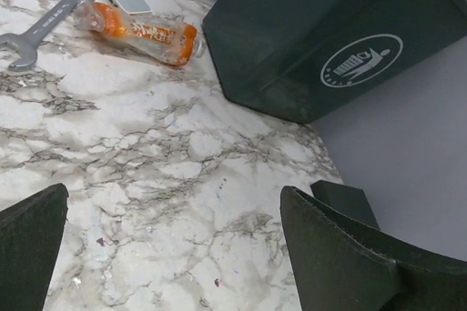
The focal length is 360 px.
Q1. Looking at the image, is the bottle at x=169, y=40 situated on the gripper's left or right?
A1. left

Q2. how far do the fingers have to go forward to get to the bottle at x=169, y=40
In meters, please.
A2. 0.399 m

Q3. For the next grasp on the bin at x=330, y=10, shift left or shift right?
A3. right

